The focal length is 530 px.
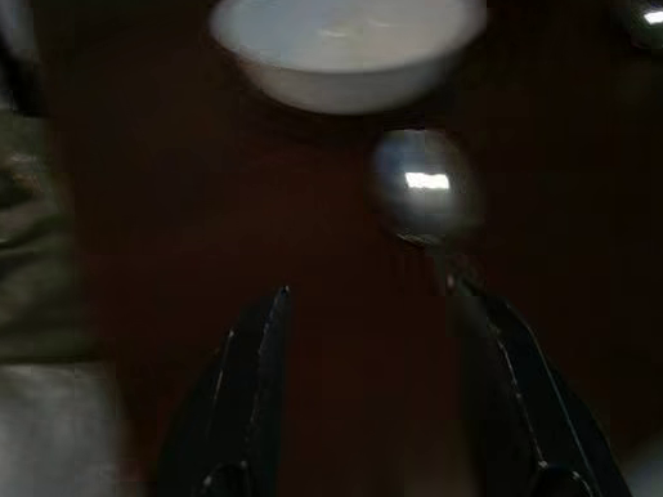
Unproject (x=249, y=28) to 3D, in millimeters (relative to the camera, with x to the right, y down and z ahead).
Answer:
(-59, -157, 369)

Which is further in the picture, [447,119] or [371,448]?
[447,119]

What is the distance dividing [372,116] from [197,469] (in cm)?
31.8

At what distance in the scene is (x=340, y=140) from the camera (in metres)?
0.344

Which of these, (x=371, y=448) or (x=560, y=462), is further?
(x=371, y=448)

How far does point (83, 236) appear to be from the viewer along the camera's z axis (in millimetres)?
323

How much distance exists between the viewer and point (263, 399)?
0.252ft

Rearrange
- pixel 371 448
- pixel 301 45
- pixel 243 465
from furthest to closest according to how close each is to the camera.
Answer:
pixel 301 45, pixel 371 448, pixel 243 465

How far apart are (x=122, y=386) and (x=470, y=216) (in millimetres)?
199

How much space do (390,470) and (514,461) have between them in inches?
5.50

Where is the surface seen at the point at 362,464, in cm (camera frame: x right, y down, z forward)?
(1.2, 8.3, 20.4)

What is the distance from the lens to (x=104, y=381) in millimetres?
246

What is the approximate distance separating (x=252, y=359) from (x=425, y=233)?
0.216 metres

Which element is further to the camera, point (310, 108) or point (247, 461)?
point (310, 108)

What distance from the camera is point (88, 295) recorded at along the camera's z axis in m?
0.287

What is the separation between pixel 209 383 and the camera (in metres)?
0.078

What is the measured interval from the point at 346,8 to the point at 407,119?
0.356 ft

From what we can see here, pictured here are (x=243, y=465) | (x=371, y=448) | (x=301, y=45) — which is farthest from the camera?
(x=301, y=45)

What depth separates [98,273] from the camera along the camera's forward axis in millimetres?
299

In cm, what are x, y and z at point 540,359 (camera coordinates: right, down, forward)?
(3.2, 1.7, 8.1)

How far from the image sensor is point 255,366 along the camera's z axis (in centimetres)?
7.7

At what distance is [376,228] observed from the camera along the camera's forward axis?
29.1cm
